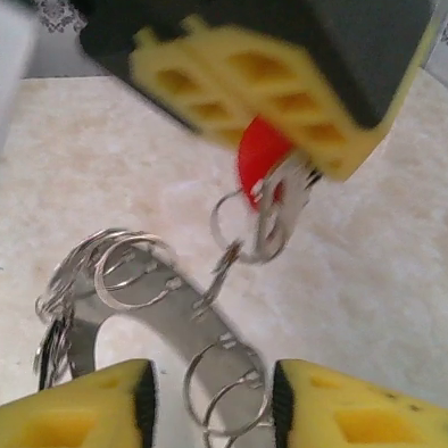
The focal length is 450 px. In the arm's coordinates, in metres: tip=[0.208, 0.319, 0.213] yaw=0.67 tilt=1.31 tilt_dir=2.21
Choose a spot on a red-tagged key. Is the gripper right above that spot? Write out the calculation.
Red-tagged key: pixel (287, 191)
Where the gripper would land: below the image
Offset right in the image ≈ 0.012 m
Offset up in the image ≈ 0.030 m
Image right, in the arm's axes = (cos(yaw), sin(yaw)) = (cos(0.67), sin(0.67)) = (0.784, 0.621)
Image up, in the arm's axes = (-sin(yaw), cos(yaw)) = (-0.621, 0.784)
Move = offset right × image right + offset up × image up = 0.012 × (0.784, 0.621) + 0.030 × (-0.621, 0.784) = (-0.009, 0.031) m
Target = tip + move = (0.208, 0.319) + (-0.009, 0.031) = (0.199, 0.350) m
Length of the move = √((-0.009)² + 0.031²) = 0.032 m
Lined up (within 0.02 m)? 0.032 ≥ 0.02, so no
